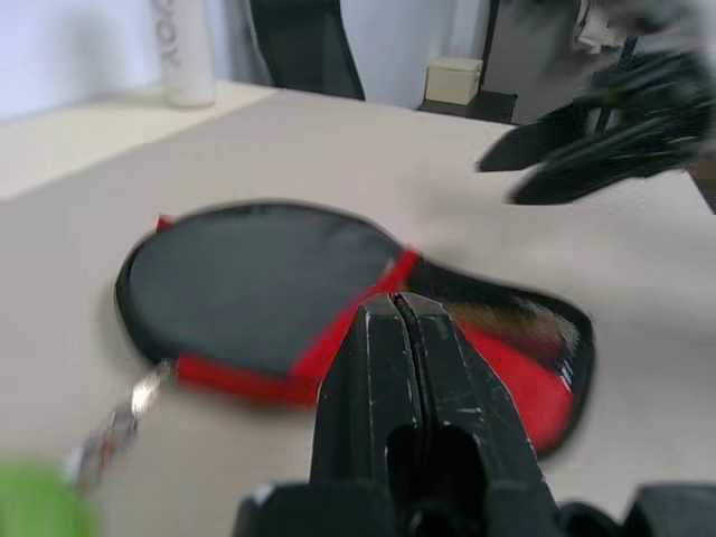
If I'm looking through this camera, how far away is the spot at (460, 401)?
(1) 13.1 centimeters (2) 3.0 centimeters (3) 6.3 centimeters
(3) 6.3 centimeters

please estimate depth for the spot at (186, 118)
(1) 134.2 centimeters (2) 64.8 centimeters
(2) 64.8 centimeters

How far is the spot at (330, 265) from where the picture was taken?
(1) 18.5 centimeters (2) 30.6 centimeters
(2) 30.6 centimeters

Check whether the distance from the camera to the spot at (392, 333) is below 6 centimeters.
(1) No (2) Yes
(1) No

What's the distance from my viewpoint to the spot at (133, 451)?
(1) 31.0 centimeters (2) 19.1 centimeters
(2) 19.1 centimeters

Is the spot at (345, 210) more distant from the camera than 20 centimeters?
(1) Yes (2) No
(1) Yes

